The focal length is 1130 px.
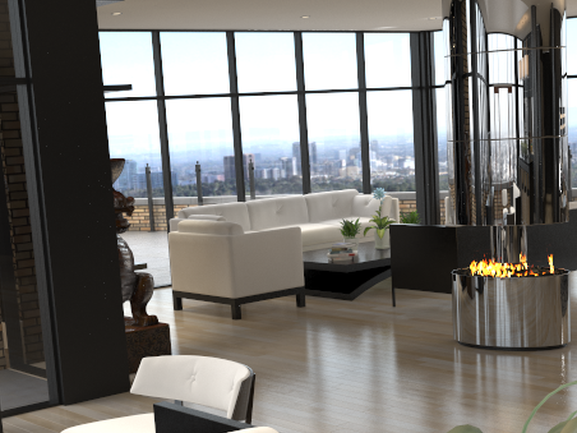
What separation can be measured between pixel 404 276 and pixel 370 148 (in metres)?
4.53

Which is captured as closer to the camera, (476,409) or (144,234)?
(476,409)

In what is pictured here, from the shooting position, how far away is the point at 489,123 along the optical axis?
25.7 feet

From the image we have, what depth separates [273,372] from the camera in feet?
25.3

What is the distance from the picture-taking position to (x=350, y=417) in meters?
6.41

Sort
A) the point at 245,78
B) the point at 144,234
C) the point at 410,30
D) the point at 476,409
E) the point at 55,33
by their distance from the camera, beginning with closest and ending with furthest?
the point at 476,409
the point at 55,33
the point at 144,234
the point at 245,78
the point at 410,30

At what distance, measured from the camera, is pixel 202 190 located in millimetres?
12695

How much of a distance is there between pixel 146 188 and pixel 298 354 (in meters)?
4.46

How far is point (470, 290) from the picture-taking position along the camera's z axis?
8066mm

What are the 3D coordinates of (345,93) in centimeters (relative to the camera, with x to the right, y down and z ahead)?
(70, -148, 1401)

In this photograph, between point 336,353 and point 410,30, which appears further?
point 410,30

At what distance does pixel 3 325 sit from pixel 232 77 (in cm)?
646

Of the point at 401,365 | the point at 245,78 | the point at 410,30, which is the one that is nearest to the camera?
the point at 401,365

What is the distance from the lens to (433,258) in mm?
9680

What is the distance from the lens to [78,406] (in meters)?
7.06

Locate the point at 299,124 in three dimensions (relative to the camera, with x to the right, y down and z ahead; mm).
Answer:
(129, -1076, 13559)

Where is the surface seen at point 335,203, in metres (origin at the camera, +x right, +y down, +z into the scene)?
(0.55, -0.14, 13.47)

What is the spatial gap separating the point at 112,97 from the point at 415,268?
3943mm

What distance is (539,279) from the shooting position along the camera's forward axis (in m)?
7.82

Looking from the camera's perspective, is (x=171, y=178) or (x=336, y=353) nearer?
(x=336, y=353)

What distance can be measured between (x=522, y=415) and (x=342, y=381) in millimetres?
1465

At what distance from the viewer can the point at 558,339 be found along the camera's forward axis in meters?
7.88

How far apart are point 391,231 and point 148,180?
3305 mm
